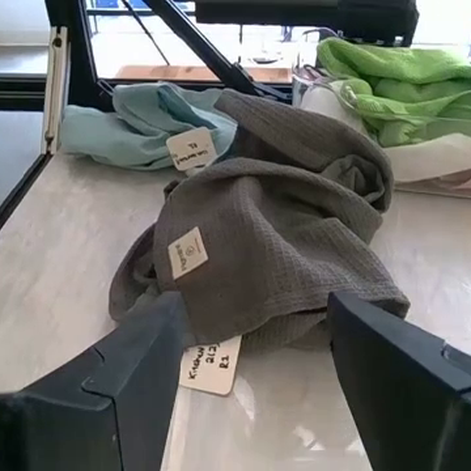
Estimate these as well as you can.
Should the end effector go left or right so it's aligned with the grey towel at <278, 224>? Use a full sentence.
Relative to the gripper, the grey towel at <278, 224> is on the right.
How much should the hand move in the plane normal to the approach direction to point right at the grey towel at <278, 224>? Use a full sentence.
The alignment correction needed for the grey towel at <278, 224> in the gripper's own frame is 2.7 centimeters to the right and 3.3 centimeters down.
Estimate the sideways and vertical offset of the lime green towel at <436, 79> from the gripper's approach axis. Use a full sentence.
The alignment correction needed for the lime green towel at <436, 79> in the gripper's own frame is 19.4 centimeters to the right and 5.6 centimeters up.
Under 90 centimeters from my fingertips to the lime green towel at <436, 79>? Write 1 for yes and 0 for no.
1
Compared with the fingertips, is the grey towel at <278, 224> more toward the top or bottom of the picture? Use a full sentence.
The grey towel at <278, 224> is nearer the top of the picture than the fingertips.
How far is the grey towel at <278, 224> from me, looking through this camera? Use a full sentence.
The camera sees the grey towel at <278, 224> at a depth of 27.5 centimeters.
